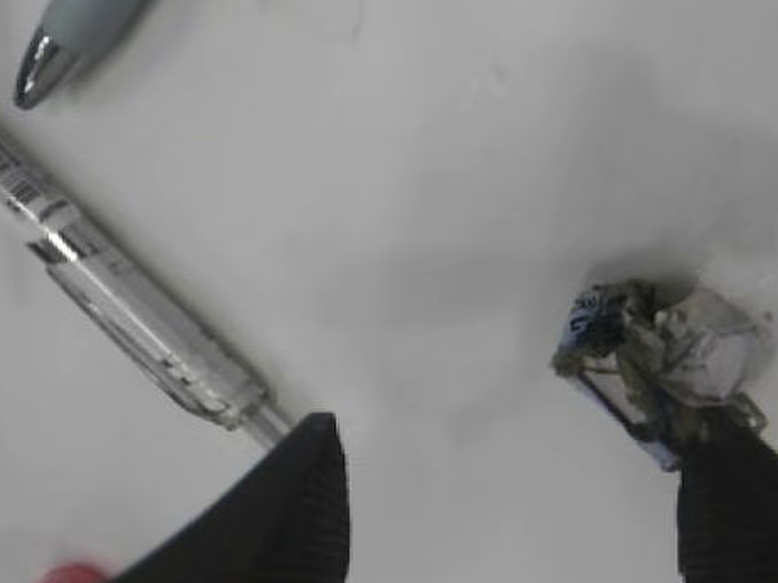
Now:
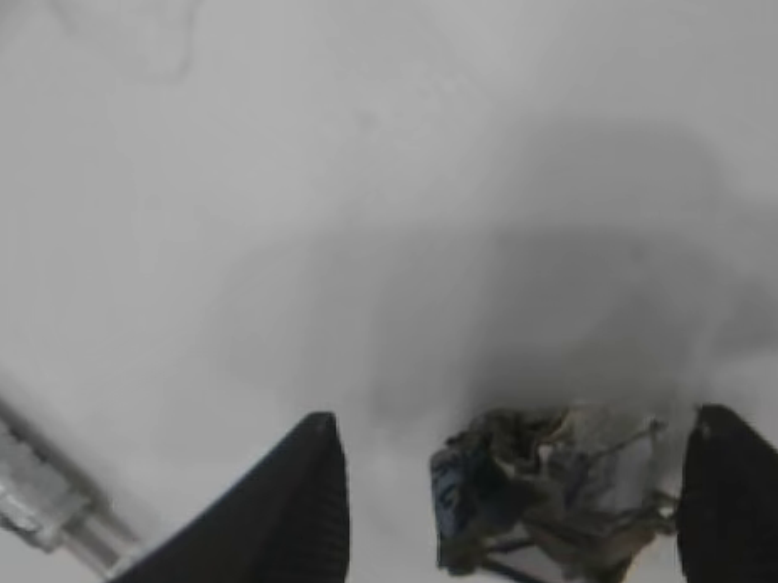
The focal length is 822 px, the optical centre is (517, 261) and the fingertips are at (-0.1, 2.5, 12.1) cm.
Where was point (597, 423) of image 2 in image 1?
[708, 308]
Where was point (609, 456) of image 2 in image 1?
[710, 339]
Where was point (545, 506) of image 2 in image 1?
[644, 355]
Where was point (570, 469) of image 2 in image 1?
[678, 340]
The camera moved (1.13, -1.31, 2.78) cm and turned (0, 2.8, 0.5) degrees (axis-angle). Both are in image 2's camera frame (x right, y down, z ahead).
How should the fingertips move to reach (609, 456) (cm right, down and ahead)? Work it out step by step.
Same point in image 1: (710, 339)
Lens distortion: small
With the camera's turn undone = (710, 339) rotated by (0, -2.8, -0.5) degrees = (669, 337)
Disparity in y = 337 − 456 = -119 px
Pixels from centre = 337 − 261 = 76 px
Depth = (focal length × move down − pixels from centre × move ahead) / disparity = (822 × (-1.31) − 76 × 2.78) / (-119) = (-1076.82 − 211.28) / (-119) = -1288.1 / (-119) = 10.8 cm
Right of the camera = (x − centre x) × depth / focal length = (609 − 517) × 10.8 / 822 = 1.2 cm
Down from the camera = (y − centre y) × depth / focal length = (456 − 261) × 10.8 / 822 = 2.6 cm
From the fingertips = (right, down, depth) − fingertips = (1.2, 2.6, 10.8) − (-0.1, 2.5, 12.1) = (1.3, 0.1, -1.3) cm
Between the fingers? yes
